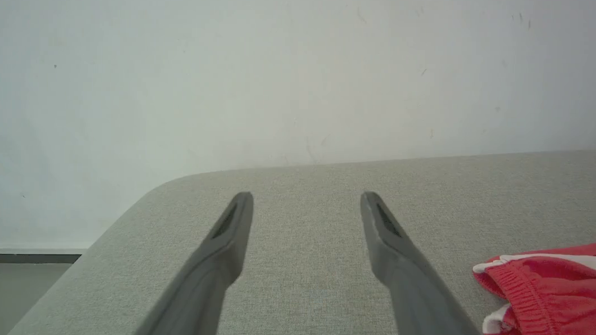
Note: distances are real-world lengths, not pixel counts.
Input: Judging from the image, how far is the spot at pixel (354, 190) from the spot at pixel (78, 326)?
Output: 32.0 centimetres
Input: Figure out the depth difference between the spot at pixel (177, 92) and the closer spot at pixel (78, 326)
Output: 33.4 centimetres
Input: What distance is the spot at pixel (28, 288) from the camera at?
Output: 88.1 centimetres
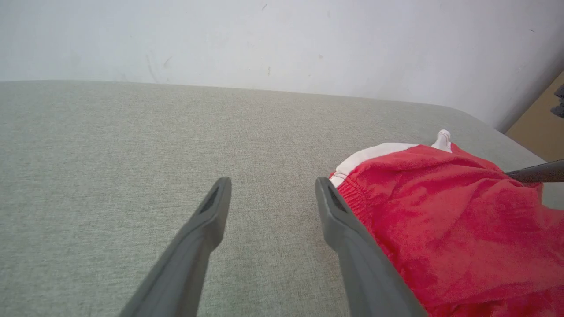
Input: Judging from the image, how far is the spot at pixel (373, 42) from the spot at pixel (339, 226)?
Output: 59.2 centimetres
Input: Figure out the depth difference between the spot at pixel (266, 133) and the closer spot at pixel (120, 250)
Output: 12.2 centimetres
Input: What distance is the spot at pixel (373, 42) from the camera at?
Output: 53.6 centimetres
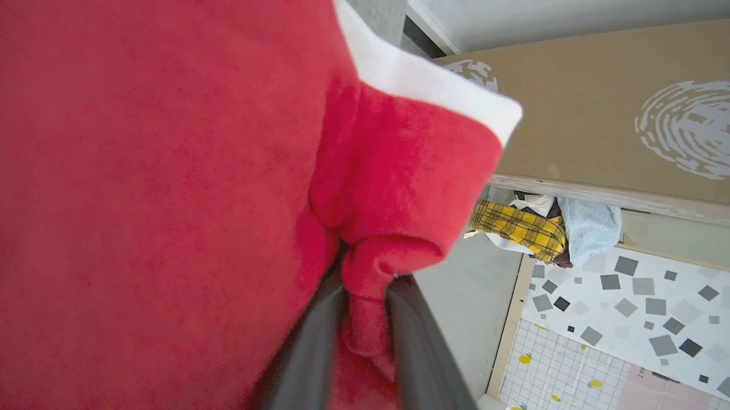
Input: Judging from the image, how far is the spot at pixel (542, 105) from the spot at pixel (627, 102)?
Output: 10.4 centimetres
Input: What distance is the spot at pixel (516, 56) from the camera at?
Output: 46.0 centimetres
